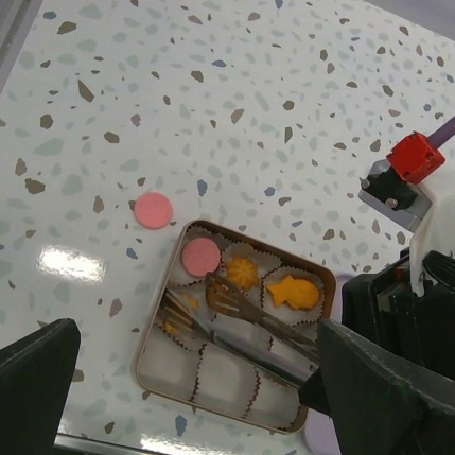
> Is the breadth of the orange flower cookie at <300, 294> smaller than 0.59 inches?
no
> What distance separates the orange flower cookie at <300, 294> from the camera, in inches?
about 19.2 inches
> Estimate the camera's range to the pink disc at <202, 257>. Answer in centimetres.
about 46.7 centimetres
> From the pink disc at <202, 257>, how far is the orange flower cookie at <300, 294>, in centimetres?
about 12.5 centimetres
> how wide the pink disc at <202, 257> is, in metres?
about 0.043 metres
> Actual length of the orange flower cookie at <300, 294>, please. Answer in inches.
about 2.5 inches
